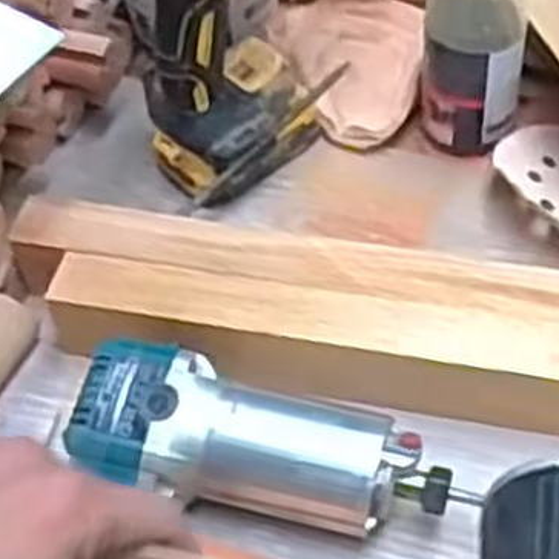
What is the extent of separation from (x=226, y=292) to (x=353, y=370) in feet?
0.283

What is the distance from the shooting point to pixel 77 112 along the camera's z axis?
799 millimetres

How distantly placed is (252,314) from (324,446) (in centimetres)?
9.9

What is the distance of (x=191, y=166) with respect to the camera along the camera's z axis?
0.722m

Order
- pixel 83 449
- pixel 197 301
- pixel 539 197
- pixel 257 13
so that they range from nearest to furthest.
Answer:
pixel 83 449 → pixel 197 301 → pixel 539 197 → pixel 257 13

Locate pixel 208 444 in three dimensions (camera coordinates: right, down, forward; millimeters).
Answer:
(-36, 82, 567)

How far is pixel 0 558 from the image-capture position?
340 millimetres

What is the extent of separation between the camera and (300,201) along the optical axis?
2.443ft

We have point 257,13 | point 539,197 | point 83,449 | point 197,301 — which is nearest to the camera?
point 83,449

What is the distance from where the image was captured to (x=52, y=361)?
69.4cm

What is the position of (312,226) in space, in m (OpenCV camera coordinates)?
(0.021, -0.033, 0.729)

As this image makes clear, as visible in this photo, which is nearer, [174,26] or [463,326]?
[463,326]

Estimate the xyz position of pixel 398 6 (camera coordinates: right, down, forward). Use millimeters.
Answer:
(87, -199, 852)

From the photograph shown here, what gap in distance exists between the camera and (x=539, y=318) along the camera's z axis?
60.2cm

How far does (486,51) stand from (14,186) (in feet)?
1.030

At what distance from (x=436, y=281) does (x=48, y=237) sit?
0.226 metres

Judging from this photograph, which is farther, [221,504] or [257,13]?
[257,13]

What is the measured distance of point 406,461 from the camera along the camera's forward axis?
566 mm

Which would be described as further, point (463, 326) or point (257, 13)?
point (257, 13)

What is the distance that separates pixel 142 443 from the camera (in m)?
0.569

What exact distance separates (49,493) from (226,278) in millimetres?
298

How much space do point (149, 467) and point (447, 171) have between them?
0.295 m

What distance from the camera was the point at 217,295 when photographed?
0.639m
